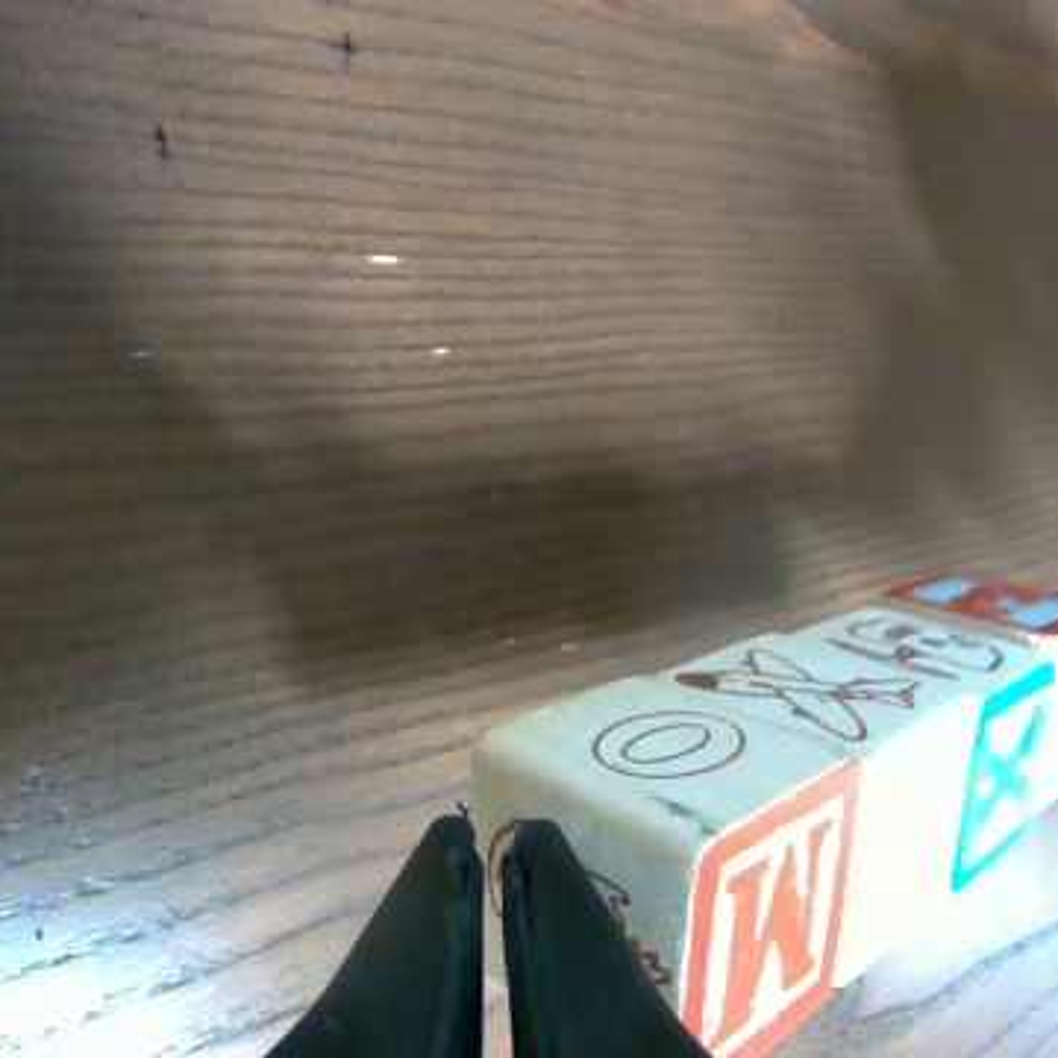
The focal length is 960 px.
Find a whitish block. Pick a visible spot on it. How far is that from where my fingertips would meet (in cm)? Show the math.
Where the fingertips would meet: at (489, 868), depth ≈ 9.5 cm
Whitish block: at (747, 777), depth ≈ 9.9 cm
Ahead = object depth − fingertip depth = 9.9 − 9.5 = 0.4 cm
Right of the fingertips ≈ 2.7 cm
Down from the fingertips ≈ -0.8 cm
Total distance = √(ahead² + right² + down²) = √(0.4² + 2.7² + (-0.8)²) = 2.8 cm
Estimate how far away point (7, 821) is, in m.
0.12
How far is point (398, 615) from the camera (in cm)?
15.8
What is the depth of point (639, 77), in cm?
19.8
